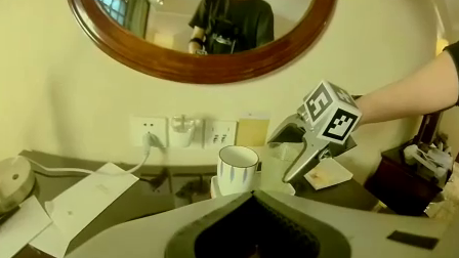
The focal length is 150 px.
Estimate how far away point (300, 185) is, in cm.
41.9
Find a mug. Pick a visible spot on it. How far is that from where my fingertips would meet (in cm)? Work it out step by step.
Where the fingertips would meet: at (260, 184), depth ≈ 11.0 cm
Mug: at (236, 168), depth ≈ 26.1 cm
Ahead = object depth - fingertip depth = 26.1 - 11.0 = 15.1 cm
Right of the fingertips ≈ -3.3 cm
Down from the fingertips ≈ 4.2 cm
Distance = √(ahead² + right² + down²) = √(15.1² + (-3.3)² + 4.2²) = 16.0 cm
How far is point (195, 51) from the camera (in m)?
0.338
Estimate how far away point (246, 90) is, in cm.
42.7
